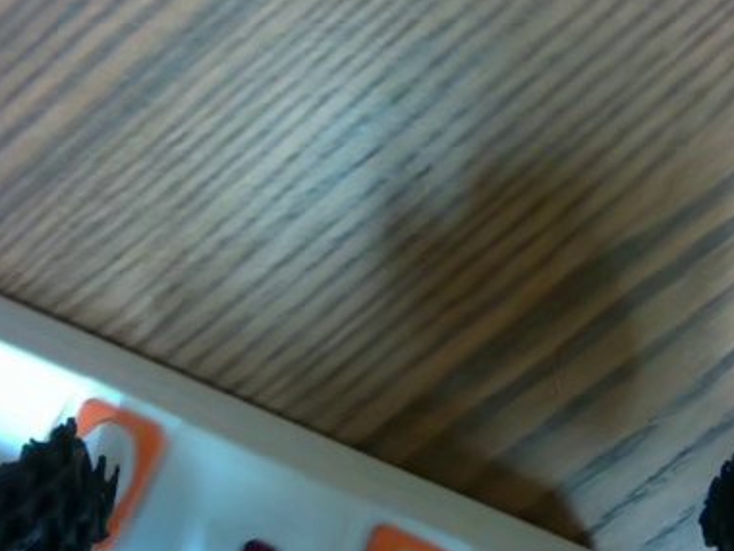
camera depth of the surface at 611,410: 11.6 cm
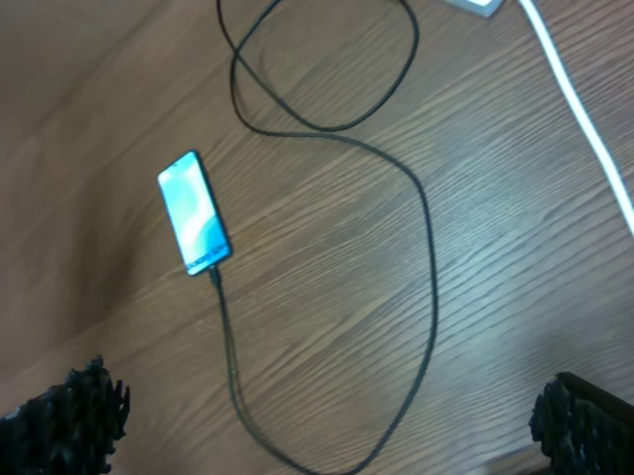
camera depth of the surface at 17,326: 75.6 cm
